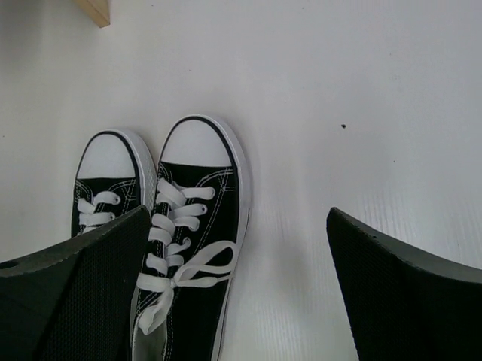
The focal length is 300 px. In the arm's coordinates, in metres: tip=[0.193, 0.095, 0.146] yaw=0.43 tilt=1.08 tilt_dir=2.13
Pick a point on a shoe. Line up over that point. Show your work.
Shoe: at (201, 208)
Spot straight below the gripper: (272, 226)
Gap right in the picture ≈ -0.055 m
Gap up in the picture ≈ 0.013 m
Picture right, in the arm's axes = (cos(yaw), sin(yaw)) = (cos(0.43), sin(0.43)) = (0.909, 0.417)
Picture up, in the arm's axes = (-sin(yaw), cos(yaw)) = (-0.417, 0.909)
Move = gap right × picture right + gap up × picture up = -0.055 × (0.909, 0.417) + 0.013 × (-0.417, 0.909) = (-0.055, -0.011) m
Target = tip + move = (0.193, 0.095) + (-0.055, -0.011) = (0.138, 0.084) m
Distance to move = √((-0.055)² + (-0.011)²) = 0.056 m
Lined up before the move (within 0.02 m)? 0.056 ≥ 0.02, so no
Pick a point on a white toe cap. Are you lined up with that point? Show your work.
White toe cap: at (194, 144)
Spot straight below the gripper: (272, 226)
Gap right in the picture ≈ -0.064 m
Gap up in the picture ≈ 0.071 m
Picture right, in the arm's axes = (cos(yaw), sin(yaw)) = (cos(0.43), sin(0.43)) = (0.909, 0.417)
Picture up, in the arm's axes = (-sin(yaw), cos(yaw)) = (-0.417, 0.909)
Move = gap right × picture right + gap up × picture up = -0.064 × (0.909, 0.417) + 0.071 × (-0.417, 0.909) = (-0.088, 0.038) m
Target = tip + move = (0.193, 0.095) + (-0.088, 0.038) = (0.105, 0.133) m
Distance to move = √((-0.088)² + 0.038²) = 0.096 m
Lined up (within 0.02 m)? 0.096 ≥ 0.02, so no
